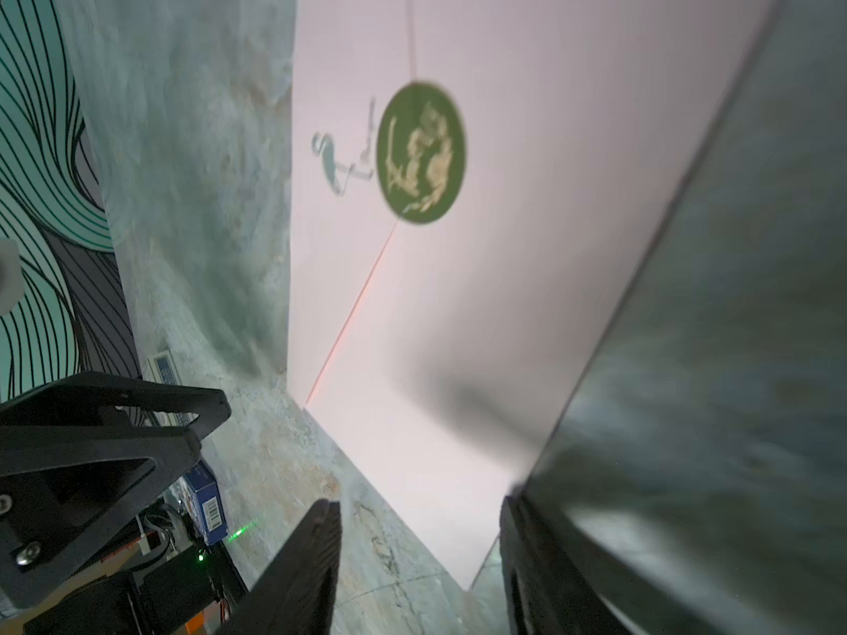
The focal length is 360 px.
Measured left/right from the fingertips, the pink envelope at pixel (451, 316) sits 0.9 centimetres to the right.
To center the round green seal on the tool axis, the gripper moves 0.1 centimetres to the right and 8.3 centimetres up.
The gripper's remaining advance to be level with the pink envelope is 2.1 centimetres.
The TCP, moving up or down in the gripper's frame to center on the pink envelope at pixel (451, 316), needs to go 4.5 centimetres up.
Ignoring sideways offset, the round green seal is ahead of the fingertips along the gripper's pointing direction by 3.3 centimetres.
